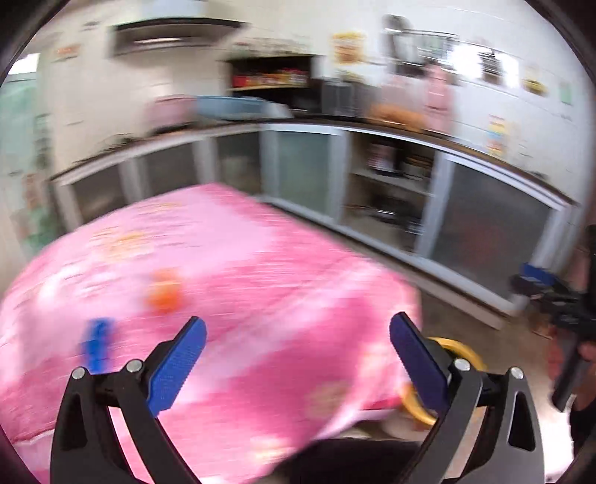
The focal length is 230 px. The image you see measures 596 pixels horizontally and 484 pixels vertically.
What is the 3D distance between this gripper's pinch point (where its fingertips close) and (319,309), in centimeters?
15.4

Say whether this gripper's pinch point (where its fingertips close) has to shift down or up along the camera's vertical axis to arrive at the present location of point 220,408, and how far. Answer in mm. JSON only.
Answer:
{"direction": "down", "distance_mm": 108}

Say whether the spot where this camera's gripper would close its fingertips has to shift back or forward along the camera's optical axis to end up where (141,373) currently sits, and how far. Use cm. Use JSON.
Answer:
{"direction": "back", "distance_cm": 7.2}

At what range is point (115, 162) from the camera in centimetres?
83.8

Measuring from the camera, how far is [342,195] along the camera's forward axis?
124.1 cm

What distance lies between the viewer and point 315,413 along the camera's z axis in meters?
0.193

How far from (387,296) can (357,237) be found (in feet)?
3.193

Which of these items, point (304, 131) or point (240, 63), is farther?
point (240, 63)

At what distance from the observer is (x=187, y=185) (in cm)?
122.9

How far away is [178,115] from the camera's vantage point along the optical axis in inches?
46.11

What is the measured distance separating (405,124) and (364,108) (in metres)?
0.391

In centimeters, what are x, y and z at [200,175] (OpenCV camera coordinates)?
(-59.6, -47.8, 126.4)

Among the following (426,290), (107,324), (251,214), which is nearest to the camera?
(107,324)

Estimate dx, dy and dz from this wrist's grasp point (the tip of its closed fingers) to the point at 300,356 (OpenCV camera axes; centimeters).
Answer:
(0.3, 7.4, 9.5)

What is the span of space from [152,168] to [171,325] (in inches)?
45.67

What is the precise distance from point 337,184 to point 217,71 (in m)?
1.510

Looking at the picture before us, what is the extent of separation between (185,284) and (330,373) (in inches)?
9.37

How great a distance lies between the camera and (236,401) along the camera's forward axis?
176mm

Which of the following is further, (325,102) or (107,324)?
(325,102)

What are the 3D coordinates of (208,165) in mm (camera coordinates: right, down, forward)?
(-550, -544, 1267)

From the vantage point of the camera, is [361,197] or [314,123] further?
[361,197]

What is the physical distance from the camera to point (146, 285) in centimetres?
30.2

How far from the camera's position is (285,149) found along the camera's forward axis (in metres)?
1.348

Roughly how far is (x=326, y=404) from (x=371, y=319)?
0.127 m

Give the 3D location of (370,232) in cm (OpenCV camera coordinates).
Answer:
(42.0, -12.3, 126.4)

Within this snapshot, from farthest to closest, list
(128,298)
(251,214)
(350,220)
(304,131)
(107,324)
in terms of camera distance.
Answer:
(350,220)
(304,131)
(251,214)
(128,298)
(107,324)

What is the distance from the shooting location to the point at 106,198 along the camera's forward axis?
88.9cm
